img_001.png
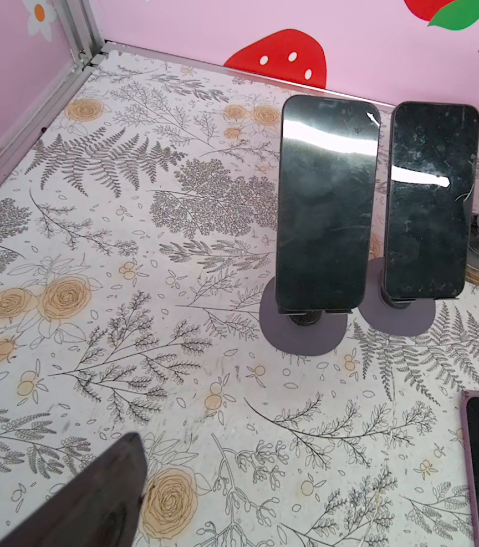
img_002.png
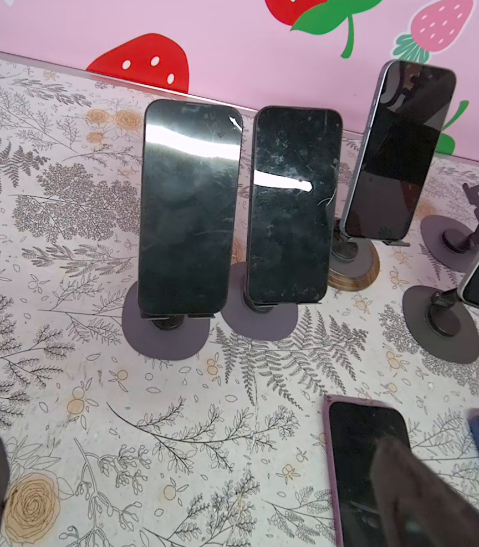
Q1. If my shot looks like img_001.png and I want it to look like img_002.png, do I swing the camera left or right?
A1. right

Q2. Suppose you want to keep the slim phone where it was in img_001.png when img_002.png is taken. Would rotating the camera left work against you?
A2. no

